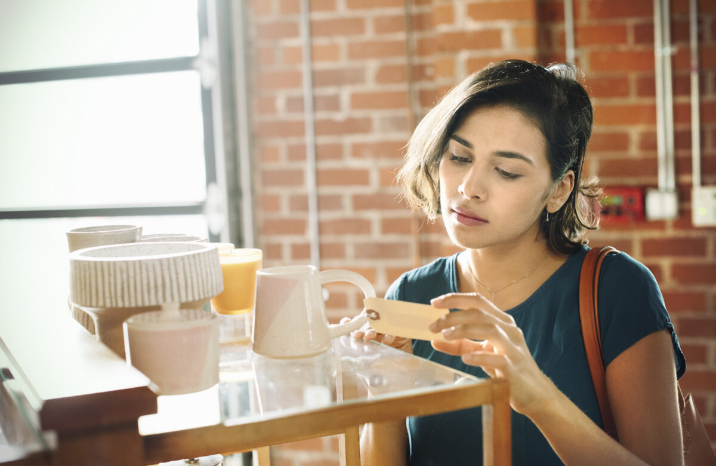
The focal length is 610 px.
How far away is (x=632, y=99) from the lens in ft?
5.49

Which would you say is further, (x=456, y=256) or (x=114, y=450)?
(x=456, y=256)

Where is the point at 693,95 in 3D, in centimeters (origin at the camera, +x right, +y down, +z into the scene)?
(91, -37, 164)

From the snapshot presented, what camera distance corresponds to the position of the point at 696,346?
1699mm

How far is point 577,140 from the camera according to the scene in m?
1.18

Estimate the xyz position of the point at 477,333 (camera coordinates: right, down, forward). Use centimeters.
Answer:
(14, 12, 70)

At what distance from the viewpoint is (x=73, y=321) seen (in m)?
0.80

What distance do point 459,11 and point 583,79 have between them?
38 cm

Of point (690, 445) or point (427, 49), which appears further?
point (427, 49)

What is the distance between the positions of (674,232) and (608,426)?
0.88 metres

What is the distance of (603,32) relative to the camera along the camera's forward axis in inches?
65.7

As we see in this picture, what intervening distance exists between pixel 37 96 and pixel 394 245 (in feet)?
4.02

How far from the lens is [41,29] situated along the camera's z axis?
1.91 m

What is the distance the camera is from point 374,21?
177 cm

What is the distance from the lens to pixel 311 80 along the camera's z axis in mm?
1812

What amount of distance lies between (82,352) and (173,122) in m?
1.39

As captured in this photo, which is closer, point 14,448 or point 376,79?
point 14,448

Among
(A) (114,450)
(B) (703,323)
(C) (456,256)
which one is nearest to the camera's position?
(A) (114,450)

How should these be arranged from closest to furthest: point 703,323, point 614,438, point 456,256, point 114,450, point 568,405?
point 114,450 → point 568,405 → point 614,438 → point 456,256 → point 703,323

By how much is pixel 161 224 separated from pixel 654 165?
1.48 metres

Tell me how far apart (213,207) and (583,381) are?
124cm

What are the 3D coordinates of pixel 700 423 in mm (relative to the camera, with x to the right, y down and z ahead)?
(617, 343, 1092)

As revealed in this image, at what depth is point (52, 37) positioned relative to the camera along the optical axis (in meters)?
1.91
